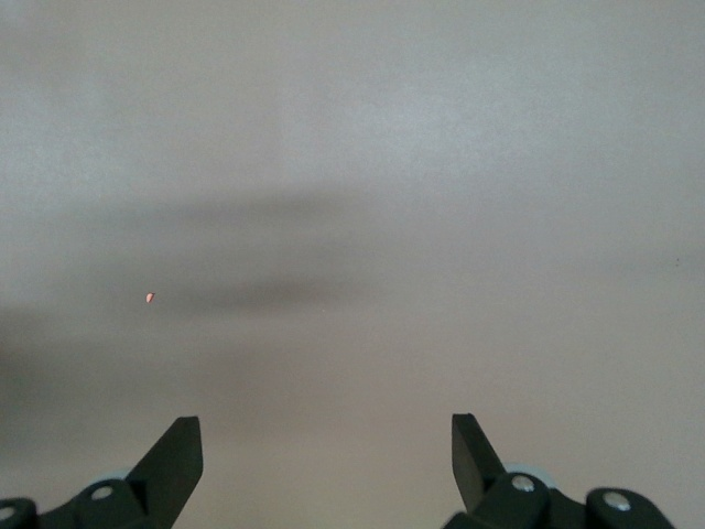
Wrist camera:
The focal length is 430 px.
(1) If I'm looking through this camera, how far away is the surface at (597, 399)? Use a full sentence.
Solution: From the viewpoint of this photo, the surface at (597, 399) is 56.1cm away.
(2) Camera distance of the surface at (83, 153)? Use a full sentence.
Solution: From the viewpoint of this photo, the surface at (83, 153) is 50.6cm away.
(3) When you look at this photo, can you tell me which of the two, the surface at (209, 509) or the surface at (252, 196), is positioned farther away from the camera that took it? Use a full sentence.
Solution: Out of the surface at (209, 509) and the surface at (252, 196), the one further from the camera is the surface at (209, 509).
